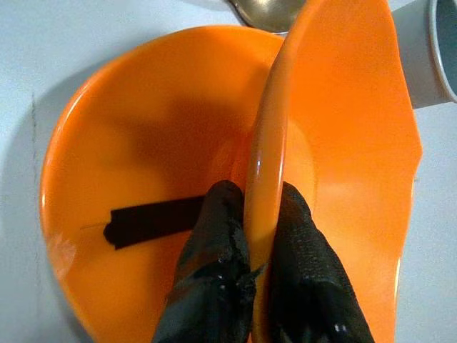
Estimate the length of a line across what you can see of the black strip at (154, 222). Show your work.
True size ≈ 1.6 cm
Opposite edges: (151, 203), (158, 238)
Apparent size = sqrt((158 - 151)^2 + (238 - 203)^2) = 36 px
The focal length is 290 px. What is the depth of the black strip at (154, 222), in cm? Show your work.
Depth = focal length * true size / apparent size = 290 * 1.6 / 36 = 12.9 cm
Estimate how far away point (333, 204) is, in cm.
18.4
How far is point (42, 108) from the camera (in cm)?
11.4
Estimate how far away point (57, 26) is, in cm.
12.2
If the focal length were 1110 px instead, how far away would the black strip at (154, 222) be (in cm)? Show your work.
Depth = focal length * true size / apparent size = 1110 * 1.6 / 36 = 49.3 cm
